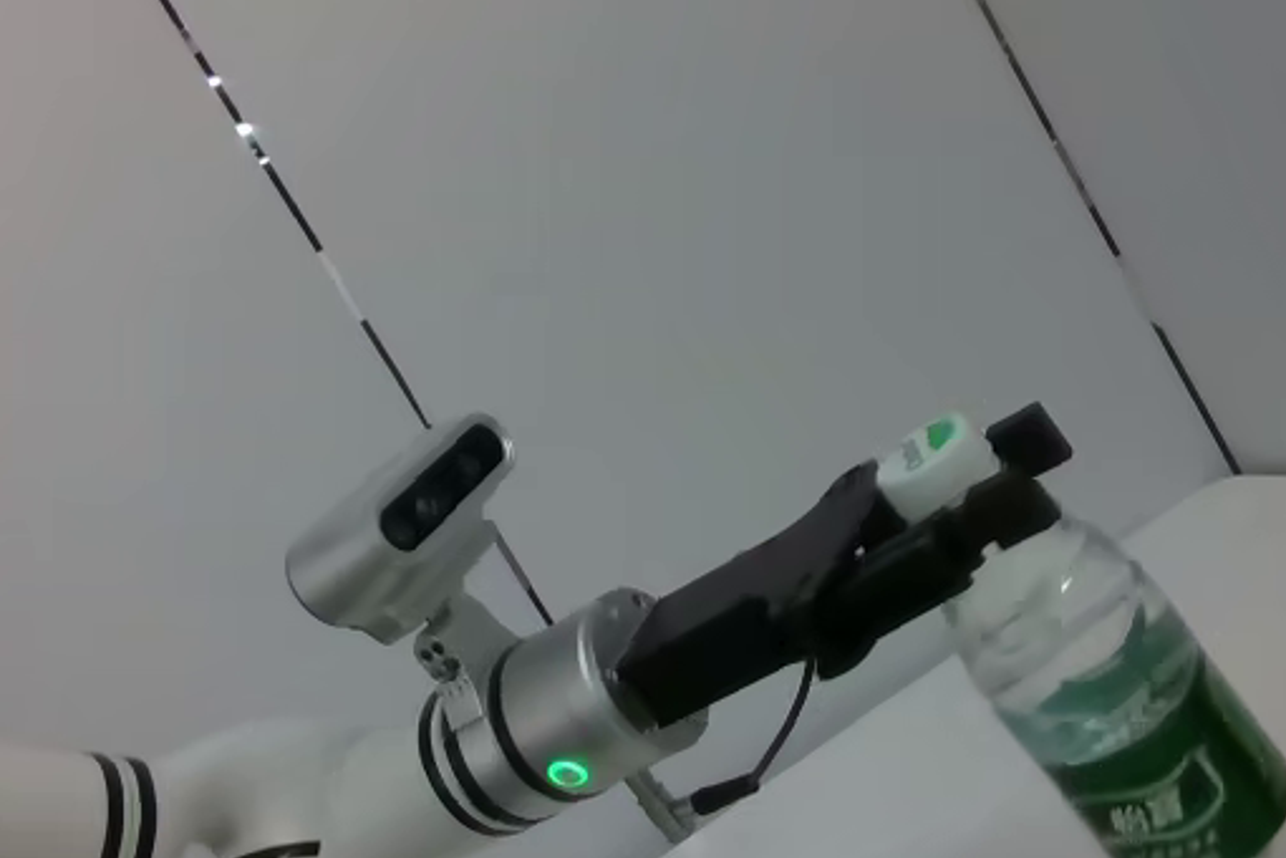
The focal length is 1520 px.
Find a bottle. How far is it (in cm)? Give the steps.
Location: (1080, 652)
Edges: (1065, 799), (1221, 679)
Size in the image = √((1221 − 1065)² + (799 − 679)²) = 197 px
True size ≈ 6.1 cm
Depth = focal length × true size / size in the image = 1520 × 6.1 / 197 = 47.1 cm
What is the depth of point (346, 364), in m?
0.824
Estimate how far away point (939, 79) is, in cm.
88.9
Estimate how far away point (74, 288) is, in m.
0.791
